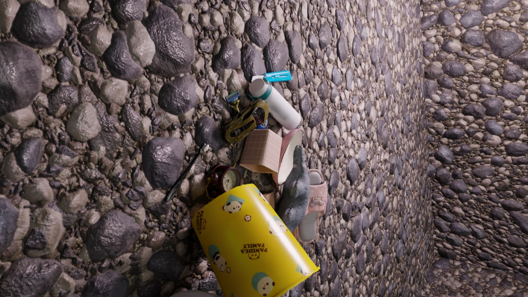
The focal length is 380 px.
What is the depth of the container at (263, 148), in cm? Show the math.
Opposite edges: (260, 129), (260, 173)
Actual span across the view ≈ 12.7 cm
Span in pixels = 173 - 129 = 44 px
Distance = focal length × actual span / span in pixels = 380 × 12.7 / 44 = 109.7 cm
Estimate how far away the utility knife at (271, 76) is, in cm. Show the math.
Opposite edges: (251, 80), (291, 74)
Actual span across the view ≈ 12.4 cm
Span in pixels = √((291 - 251)² + (80 - 74)²) = 40 px
Distance = focal length × actual span / span in pixels = 380 × 12.4 / 40 = 117.8 cm
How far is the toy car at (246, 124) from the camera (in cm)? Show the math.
Opposite edges: (223, 137), (268, 106)
Actual span across the view ≈ 14.9 cm
Span in pixels = √((268 - 223)² + (137 - 106)²) = 55 px
Distance = focal length × actual span / span in pixels = 380 × 14.9 / 55 = 102.9 cm
